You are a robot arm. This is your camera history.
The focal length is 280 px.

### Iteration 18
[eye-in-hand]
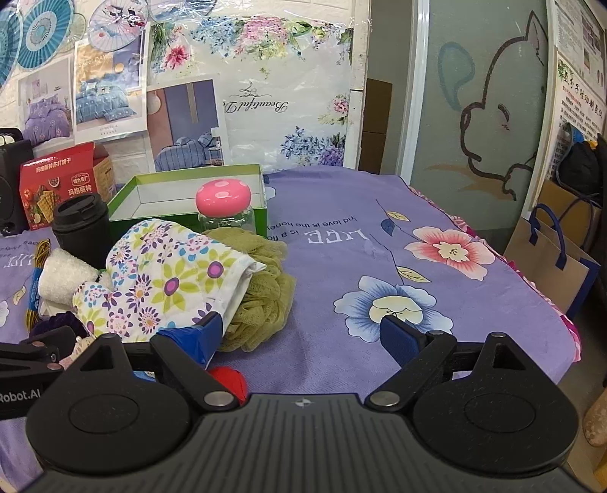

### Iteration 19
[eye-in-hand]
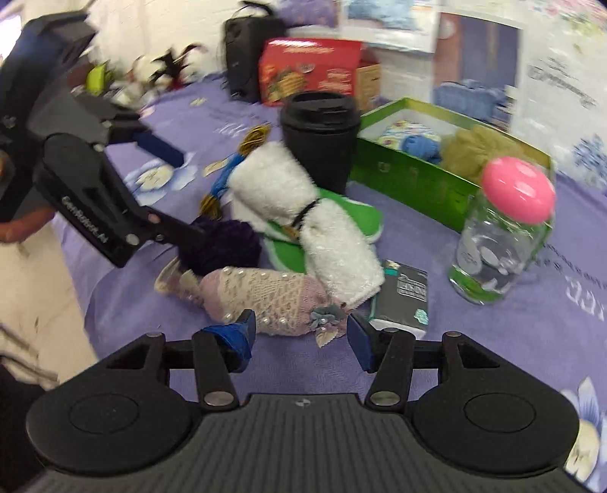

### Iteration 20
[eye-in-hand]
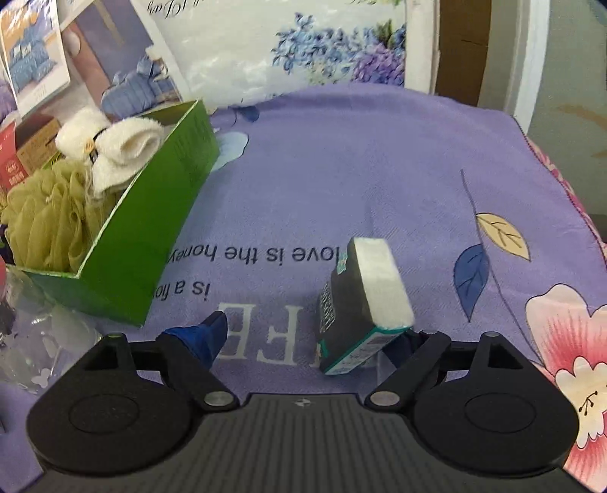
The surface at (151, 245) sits 18.6 cm from the camera.
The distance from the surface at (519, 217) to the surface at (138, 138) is 29.7 cm.
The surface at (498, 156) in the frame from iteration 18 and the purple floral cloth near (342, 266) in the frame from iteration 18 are 87.8 cm apart.
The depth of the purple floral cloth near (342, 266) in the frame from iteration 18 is 39.3 cm.
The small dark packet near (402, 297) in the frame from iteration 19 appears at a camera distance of 21.1 cm.
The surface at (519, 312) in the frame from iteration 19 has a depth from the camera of 21.3 cm.
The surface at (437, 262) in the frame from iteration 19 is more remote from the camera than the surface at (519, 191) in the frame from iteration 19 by 11.6 cm.
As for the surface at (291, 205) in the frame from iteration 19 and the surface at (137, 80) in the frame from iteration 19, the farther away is the surface at (137, 80) in the frame from iteration 19.
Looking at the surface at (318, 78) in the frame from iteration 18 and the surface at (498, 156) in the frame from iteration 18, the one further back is the surface at (498, 156) in the frame from iteration 18.
